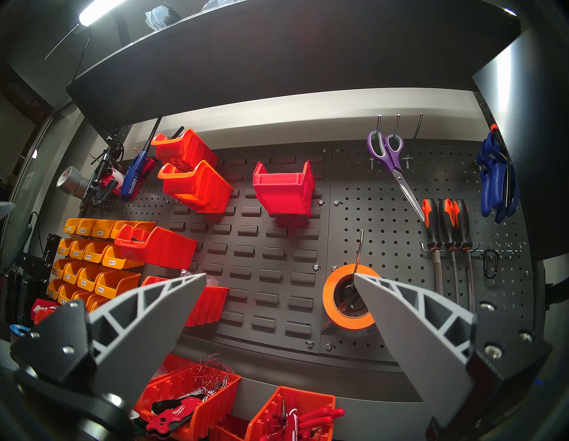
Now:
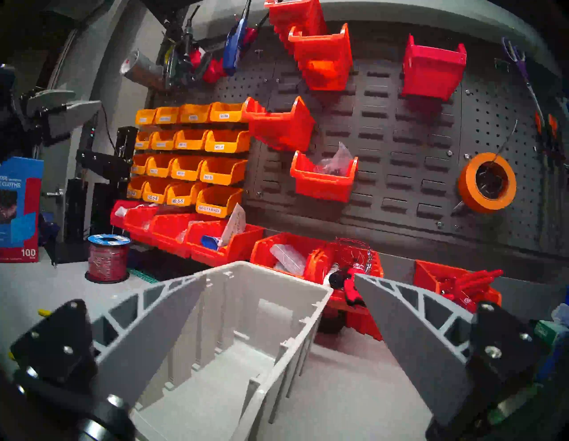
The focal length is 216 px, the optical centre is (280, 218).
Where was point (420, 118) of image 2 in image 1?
[288, 234]
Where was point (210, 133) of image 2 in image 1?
[109, 248]
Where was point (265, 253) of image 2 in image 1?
hidden
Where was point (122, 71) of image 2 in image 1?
[58, 184]
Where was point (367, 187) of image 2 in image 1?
[239, 305]
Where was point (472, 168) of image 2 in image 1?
[330, 284]
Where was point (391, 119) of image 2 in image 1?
[262, 236]
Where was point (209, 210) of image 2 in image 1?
hidden
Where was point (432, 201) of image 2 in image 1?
[300, 319]
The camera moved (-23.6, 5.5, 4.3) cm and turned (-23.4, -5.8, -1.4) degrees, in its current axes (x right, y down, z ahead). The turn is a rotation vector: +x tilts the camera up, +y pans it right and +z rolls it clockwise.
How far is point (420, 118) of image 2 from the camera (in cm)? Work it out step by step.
Same point in image 1: (288, 234)
Lens distortion: too large to triangulate
Depth ≈ 42.6 cm
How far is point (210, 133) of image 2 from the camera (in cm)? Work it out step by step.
Same point in image 1: (109, 248)
Lens distortion: too large to triangulate
Depth ≈ 52.1 cm
